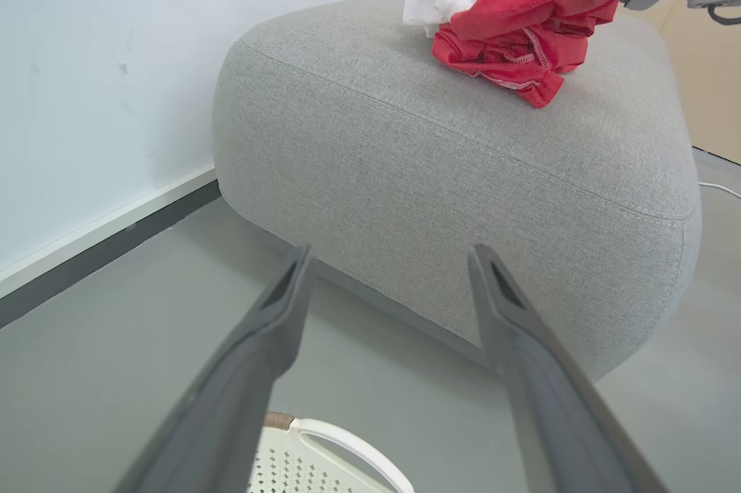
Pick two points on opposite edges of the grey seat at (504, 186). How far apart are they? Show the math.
Actual span ≈ 52.7 cm
Opposite edges: (215, 158), (700, 206)
Span in pixels = sqrt((700 - 215)^2 + (206 - 158)^2) = 487 px
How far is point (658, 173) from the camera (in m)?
0.346
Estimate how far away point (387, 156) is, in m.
0.381
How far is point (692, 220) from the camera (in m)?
0.344
